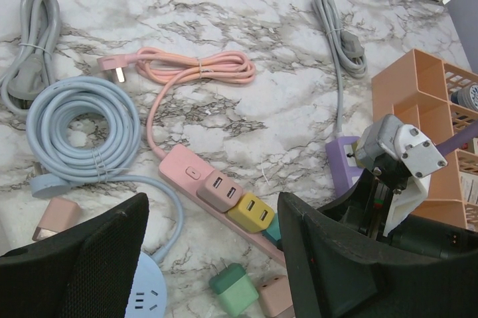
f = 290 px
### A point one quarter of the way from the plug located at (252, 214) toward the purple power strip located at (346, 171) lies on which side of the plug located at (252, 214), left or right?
Right.

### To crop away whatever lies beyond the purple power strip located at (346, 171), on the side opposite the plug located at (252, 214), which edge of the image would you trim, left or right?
Right.

